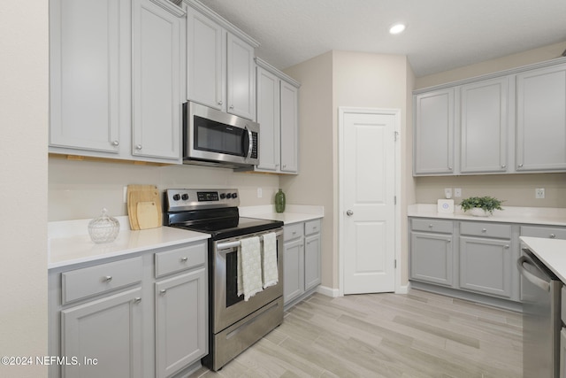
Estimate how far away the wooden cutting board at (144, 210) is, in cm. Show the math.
Edge pixels: (144, 184), (144, 229)
True size ≈ 34.3 cm
Size in pixels = 229 - 184 = 45 px
Focal length ≈ 250 px
Distance = focal length * true size / size in pixels = 250 * 34.3 / 45 = 190.6 cm
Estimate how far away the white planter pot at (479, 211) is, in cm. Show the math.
Edge pixels: (468, 211), (491, 213)
True size ≈ 27.4 cm
Size in pixels = sqrt((491 - 468)^2 + (213 - 211)^2) = 23 px
Distance = focal length * true size / size in pixels = 250 * 27.4 / 23 = 297.8 cm
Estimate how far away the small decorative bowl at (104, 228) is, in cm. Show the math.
Edge pixels: (116, 217), (92, 241)
True size ≈ 18.7 cm
Size in pixels = sqrt((116 - 92)^2 + (241 - 217)^2) = 34 px
Distance = focal length * true size / size in pixels = 250 * 18.7 / 34 = 137.5 cm
